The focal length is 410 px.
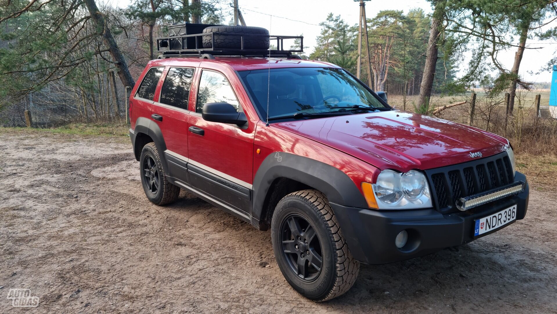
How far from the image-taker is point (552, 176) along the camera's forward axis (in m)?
6.82

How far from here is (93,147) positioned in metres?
9.85

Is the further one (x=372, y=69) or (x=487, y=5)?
(x=372, y=69)

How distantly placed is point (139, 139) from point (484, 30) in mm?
8735

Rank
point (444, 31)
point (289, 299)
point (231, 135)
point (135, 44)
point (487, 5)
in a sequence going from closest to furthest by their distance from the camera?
point (289, 299)
point (231, 135)
point (487, 5)
point (444, 31)
point (135, 44)

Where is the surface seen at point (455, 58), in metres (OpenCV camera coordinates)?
(4.88, -2.72, 11.33)

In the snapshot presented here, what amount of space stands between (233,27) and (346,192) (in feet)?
10.4

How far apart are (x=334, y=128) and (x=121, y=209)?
3.31 m

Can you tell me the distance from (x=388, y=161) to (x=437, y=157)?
396mm

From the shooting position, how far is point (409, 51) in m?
33.5

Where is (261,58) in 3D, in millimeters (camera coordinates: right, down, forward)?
(-195, -1095, 4586)

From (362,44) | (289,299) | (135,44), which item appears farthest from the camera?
(362,44)

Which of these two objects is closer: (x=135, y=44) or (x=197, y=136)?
(x=197, y=136)

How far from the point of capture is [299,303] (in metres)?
3.11

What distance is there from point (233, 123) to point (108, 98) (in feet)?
67.2

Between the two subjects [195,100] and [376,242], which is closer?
[376,242]

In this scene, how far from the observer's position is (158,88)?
508cm

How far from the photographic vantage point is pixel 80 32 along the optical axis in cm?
1521

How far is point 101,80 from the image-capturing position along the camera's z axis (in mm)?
23625

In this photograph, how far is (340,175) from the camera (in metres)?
2.78

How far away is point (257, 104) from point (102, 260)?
2.06 m

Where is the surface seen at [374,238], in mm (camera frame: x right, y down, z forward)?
(618, 521, 2633)

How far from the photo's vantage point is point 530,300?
3082 mm
